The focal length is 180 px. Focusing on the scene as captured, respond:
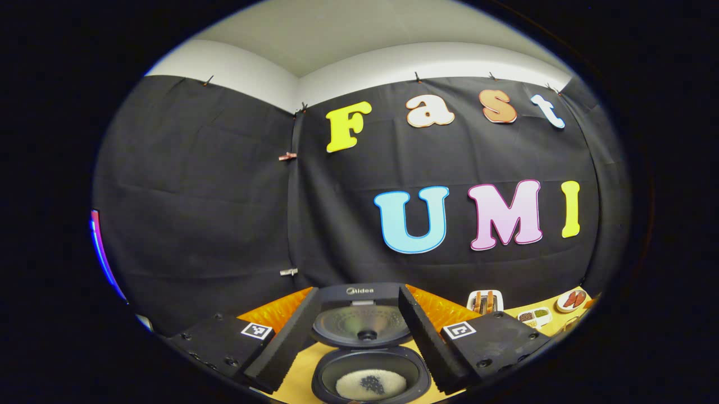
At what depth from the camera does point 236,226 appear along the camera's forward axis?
675mm

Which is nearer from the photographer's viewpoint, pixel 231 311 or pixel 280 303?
pixel 280 303

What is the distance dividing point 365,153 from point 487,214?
0.66 metres

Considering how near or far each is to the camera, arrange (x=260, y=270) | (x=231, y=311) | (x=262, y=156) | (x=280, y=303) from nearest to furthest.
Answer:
1. (x=280, y=303)
2. (x=231, y=311)
3. (x=260, y=270)
4. (x=262, y=156)

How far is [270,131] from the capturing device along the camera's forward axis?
3.069ft

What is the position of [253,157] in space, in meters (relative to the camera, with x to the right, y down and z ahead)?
(-0.570, -0.298, 0.819)

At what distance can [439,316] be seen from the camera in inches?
3.16

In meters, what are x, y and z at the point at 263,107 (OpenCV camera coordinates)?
(-0.631, -0.740, 0.894)

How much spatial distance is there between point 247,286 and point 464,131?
4.232ft

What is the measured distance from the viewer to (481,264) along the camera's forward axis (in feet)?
1.88

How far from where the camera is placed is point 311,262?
88.8 cm

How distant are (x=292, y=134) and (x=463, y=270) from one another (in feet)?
4.41

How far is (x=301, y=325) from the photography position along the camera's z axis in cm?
8.5

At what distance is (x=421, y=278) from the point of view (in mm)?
672

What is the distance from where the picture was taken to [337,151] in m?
0.97

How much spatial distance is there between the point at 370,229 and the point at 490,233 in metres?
0.54

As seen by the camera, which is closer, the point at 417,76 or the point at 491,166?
the point at 491,166

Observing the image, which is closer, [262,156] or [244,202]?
[244,202]

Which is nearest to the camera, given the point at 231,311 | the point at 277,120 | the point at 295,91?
the point at 231,311

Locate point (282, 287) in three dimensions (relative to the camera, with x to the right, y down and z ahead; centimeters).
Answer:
(-39.8, 48.3, 78.7)

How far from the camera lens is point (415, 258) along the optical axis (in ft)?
2.30

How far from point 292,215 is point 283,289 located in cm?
46.8

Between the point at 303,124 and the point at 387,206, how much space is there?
3.012 ft
